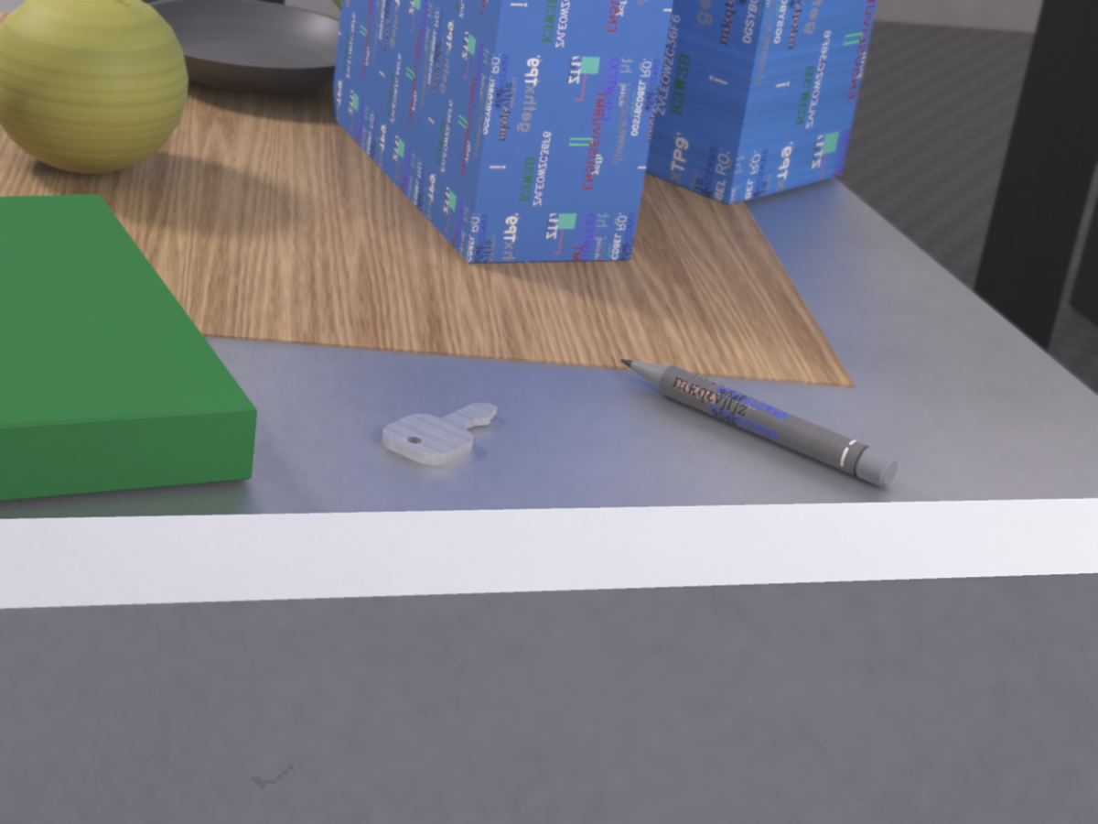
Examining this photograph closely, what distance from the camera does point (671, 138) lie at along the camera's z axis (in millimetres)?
769

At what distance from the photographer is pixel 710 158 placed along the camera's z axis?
75.9 cm

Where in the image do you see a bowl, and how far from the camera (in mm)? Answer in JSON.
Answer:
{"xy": [252, 44], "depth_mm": 854}

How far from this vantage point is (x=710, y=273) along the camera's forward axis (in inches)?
27.20

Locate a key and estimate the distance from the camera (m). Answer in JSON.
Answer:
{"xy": [436, 434], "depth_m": 0.541}

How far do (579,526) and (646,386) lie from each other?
1.130 feet

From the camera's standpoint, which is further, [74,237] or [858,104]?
[858,104]

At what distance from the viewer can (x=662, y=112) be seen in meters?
0.769

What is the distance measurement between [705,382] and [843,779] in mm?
323

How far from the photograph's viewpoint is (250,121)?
2.538 feet

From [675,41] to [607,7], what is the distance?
11.7 centimetres

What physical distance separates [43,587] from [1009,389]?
0.457m

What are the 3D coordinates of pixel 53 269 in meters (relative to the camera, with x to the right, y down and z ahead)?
(-0.137, -0.039, 0.561)

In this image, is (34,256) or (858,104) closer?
(34,256)

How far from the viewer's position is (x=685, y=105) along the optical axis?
0.761m

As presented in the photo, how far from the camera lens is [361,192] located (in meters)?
0.717

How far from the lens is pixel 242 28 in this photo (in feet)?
2.812

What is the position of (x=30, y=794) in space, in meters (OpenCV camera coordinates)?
(-0.059, 0.043, 0.231)

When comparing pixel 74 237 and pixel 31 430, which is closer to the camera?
pixel 31 430
